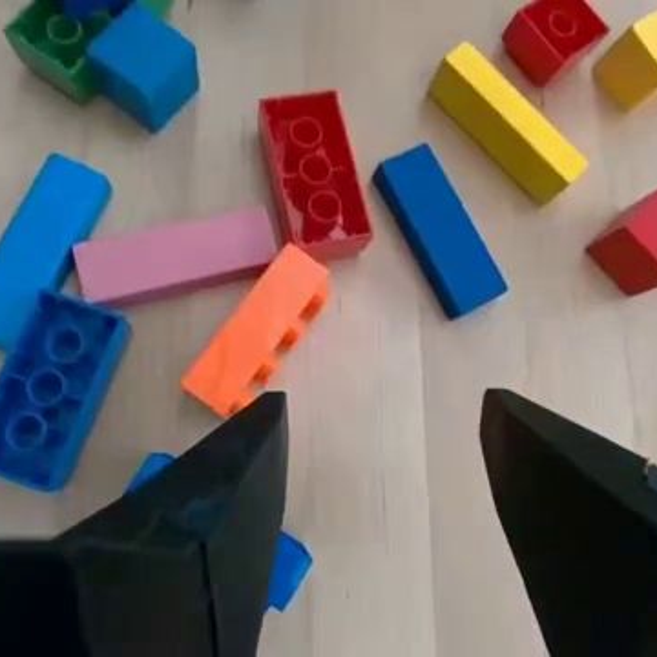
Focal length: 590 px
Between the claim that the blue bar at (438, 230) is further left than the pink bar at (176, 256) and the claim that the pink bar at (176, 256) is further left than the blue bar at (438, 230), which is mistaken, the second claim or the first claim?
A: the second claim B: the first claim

B: the first claim

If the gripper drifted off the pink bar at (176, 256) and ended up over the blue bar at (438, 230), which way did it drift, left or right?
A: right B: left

A: right

